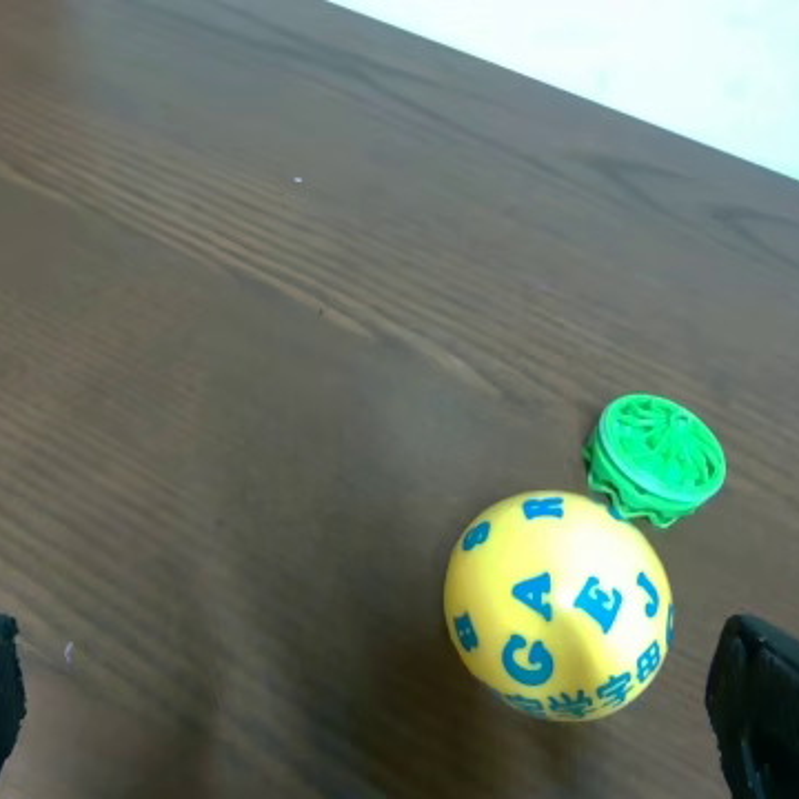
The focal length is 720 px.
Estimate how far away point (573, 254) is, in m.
0.405
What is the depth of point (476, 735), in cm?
21.7
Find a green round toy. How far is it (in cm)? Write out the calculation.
Location: (653, 453)
Opposite edges: (604, 413), (698, 507)
Size in pixels = √((698 - 604)² + (507 - 413)²) = 133 px
Physical size ≈ 4.9 cm
Distance from the camera = focal length × physical size / size in pixels = 720 × 4.9 / 133 = 26.5 cm
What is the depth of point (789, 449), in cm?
33.0
